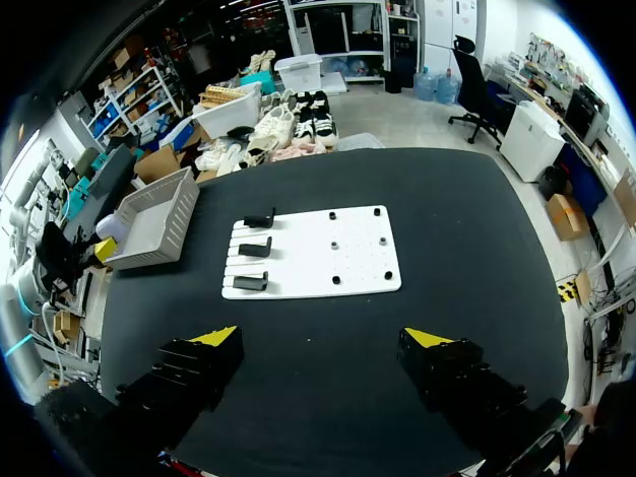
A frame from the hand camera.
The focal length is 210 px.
In this picture, how far from the camera is the board at (315, 251) in inches?
Answer: Roughly 14.0 inches
Please determine whether the spot at (458, 115) is closer to the camera than the spot at (404, 87).
Answer: Yes
Quick one: depth of the basket at (154, 215) in inches?
Answer: Roughly 20.4 inches
Need to know the nearer one: the spot at (316, 136) or the spot at (240, 403).
Answer: The spot at (240, 403)
Who is nearer to the camera, the spot at (166, 115) or the spot at (363, 236)?
Answer: The spot at (363, 236)
how far away is the spot at (487, 299) from the camera in this shot
Answer in inches.
Answer: Roughly 10.5 inches
How far would I have to move to get from the spot at (166, 115) to the board at (315, 251) in a straight line in inches?
Answer: Roughly 145.5 inches
In three-dimensional space, how far apart are the basket at (154, 215) and the spot at (240, 403) in inches?
Answer: Roughly 22.5 inches
